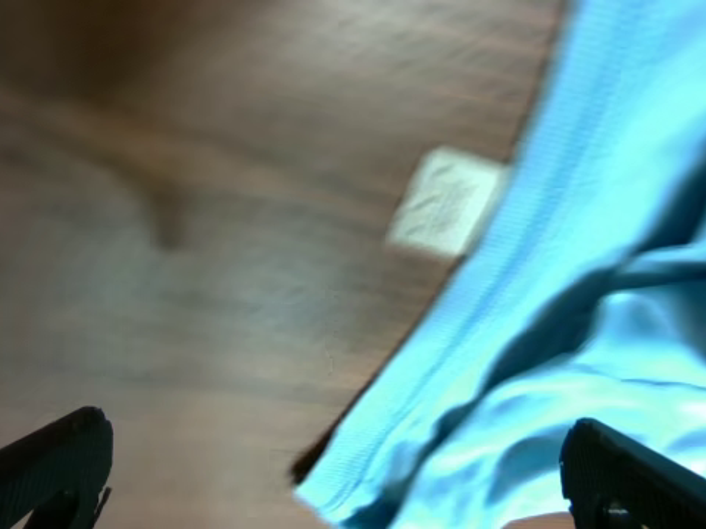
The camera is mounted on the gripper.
(1) how much farther is point 387,334 compared to point 502,185
Report lengths in cm.
Solution: By about 2.3 cm.
(2) Which is farther from the spot the photo was taken from, point 521,172 or point 611,385?
Solution: My answer is point 611,385.
(3) Point 521,172 from point 387,334, distance? Report lengths in cm.
Solution: I get 6.0 cm.
(4) Find the distance between point 113,494 and point 502,185. Report lengths in cm.
Solution: About 16.7 cm apart.
